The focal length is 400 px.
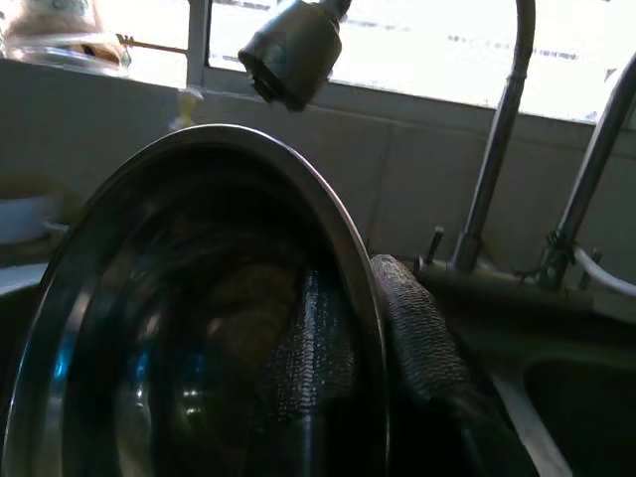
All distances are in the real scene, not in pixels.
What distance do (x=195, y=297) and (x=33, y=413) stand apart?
64mm

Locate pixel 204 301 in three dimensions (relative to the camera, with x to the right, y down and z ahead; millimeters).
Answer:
(-44, 26, 155)

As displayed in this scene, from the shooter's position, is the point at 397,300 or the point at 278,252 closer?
the point at 397,300

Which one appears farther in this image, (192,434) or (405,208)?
(405,208)

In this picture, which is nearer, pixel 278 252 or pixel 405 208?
pixel 278 252

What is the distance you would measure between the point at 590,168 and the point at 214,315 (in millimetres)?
362

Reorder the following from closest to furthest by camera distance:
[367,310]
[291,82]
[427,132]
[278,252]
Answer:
1. [367,310]
2. [278,252]
3. [291,82]
4. [427,132]

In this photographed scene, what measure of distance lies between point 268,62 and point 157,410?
0.578ft

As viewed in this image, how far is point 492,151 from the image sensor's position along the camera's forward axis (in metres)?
0.362

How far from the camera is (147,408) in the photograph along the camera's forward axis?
0.149 m

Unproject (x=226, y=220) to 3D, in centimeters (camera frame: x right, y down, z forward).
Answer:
(-3.3, -0.5, 14.3)

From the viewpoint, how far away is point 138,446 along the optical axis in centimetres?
14.3

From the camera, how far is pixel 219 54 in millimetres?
547

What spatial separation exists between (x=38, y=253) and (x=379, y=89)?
1.435 ft

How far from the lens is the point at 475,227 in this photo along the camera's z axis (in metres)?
0.379

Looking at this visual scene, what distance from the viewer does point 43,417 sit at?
0.137 meters

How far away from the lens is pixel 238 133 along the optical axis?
10.5 centimetres

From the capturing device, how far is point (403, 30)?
0.512m

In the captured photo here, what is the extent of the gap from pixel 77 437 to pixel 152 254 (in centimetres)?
6.8

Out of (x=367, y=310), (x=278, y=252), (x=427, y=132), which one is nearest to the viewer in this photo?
(x=367, y=310)

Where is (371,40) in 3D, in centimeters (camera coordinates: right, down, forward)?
(6.7, -24.9, 51.6)

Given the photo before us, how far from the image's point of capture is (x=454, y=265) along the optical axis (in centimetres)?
39.0

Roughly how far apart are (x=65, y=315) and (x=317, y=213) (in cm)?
12.0
